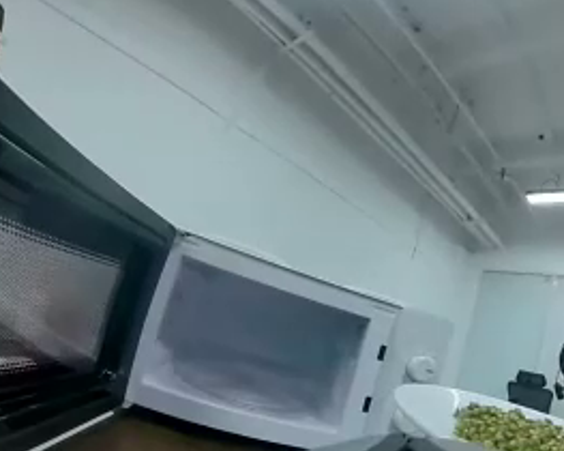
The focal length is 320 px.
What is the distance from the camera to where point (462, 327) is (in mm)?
3733

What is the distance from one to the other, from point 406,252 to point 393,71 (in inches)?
76.94

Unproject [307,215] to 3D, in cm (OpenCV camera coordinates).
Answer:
(22.1, -8.7, 294.6)

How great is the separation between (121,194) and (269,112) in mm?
2629

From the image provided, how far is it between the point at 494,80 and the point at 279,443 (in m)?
3.67

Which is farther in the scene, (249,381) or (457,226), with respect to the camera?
(457,226)

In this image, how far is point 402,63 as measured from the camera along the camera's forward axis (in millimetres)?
2913

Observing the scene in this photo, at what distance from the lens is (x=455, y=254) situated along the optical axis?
12.826 ft

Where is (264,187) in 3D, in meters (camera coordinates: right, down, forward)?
(-0.142, -0.304, 2.768)

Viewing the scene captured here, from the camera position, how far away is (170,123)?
7.976 ft

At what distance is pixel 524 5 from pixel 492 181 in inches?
89.69

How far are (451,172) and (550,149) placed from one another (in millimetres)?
1265

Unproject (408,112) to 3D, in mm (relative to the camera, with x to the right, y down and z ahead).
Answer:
(1225, -1209, 3145)

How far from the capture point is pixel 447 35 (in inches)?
104.93

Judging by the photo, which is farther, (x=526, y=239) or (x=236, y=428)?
(x=526, y=239)

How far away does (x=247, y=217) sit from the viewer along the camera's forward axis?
269.3cm

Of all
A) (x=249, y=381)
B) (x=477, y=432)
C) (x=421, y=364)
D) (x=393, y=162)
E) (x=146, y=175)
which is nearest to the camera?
(x=477, y=432)

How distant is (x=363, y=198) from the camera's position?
3.23m

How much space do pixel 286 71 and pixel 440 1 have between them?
149.3cm

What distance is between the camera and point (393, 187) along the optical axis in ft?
11.29

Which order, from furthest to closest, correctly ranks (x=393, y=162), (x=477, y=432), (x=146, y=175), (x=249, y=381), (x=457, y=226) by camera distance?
(x=457, y=226), (x=393, y=162), (x=146, y=175), (x=249, y=381), (x=477, y=432)

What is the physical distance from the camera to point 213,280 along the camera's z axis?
0.70 metres

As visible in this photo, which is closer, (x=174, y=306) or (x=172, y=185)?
(x=174, y=306)
